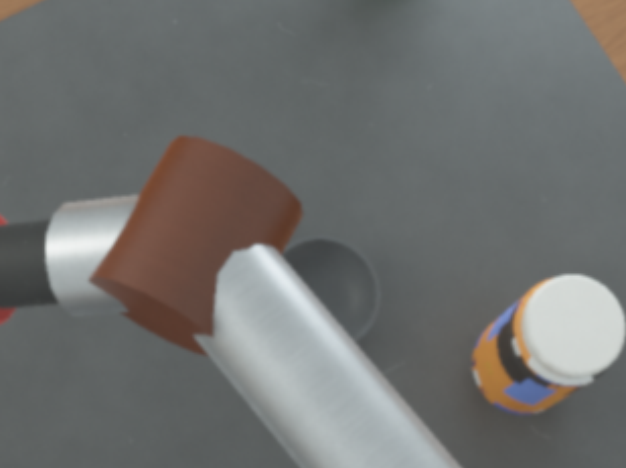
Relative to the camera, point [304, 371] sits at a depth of 761 mm.
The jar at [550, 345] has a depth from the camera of 1049 mm.
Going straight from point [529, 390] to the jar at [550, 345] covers 66 mm.
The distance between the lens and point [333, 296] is 1190 mm.
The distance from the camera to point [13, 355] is 1152 mm.
